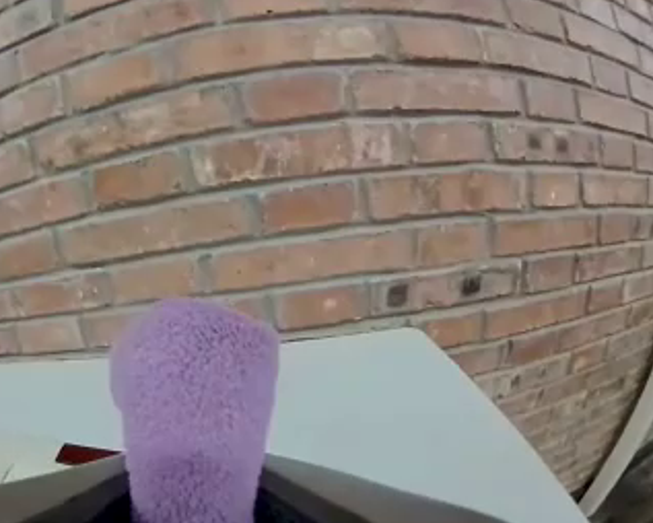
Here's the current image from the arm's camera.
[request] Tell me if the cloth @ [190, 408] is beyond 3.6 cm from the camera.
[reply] Yep.
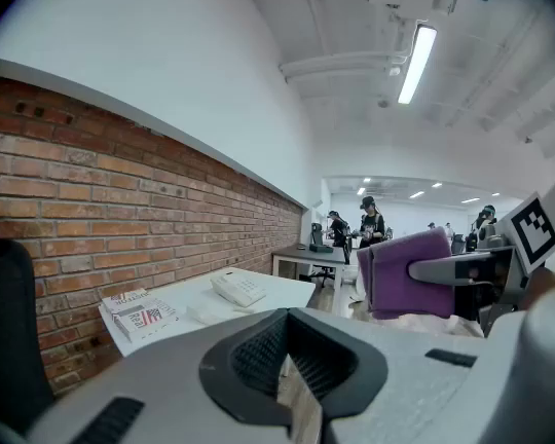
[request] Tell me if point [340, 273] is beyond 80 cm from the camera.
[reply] Yep.
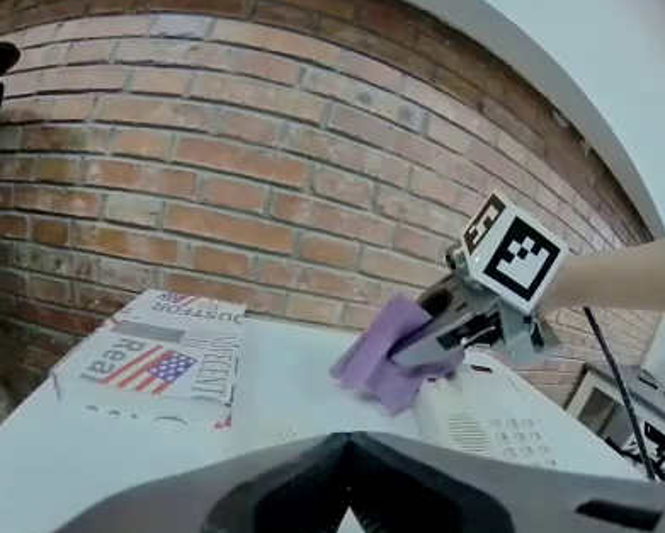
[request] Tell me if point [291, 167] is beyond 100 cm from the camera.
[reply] Nope.
